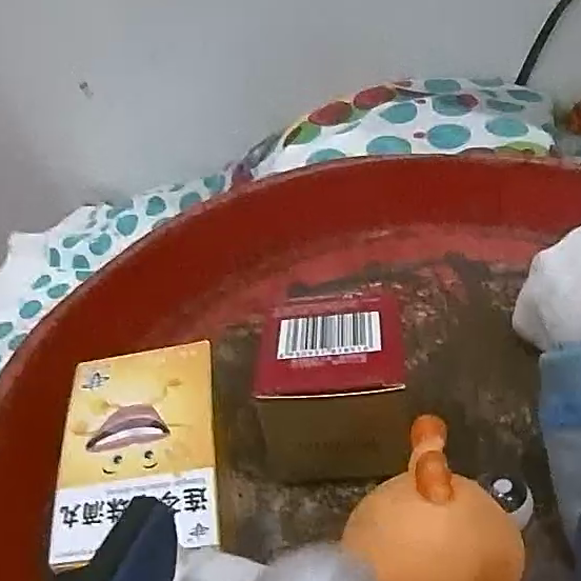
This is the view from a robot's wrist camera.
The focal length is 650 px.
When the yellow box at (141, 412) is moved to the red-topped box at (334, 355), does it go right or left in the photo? right
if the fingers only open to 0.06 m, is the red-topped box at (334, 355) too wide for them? No
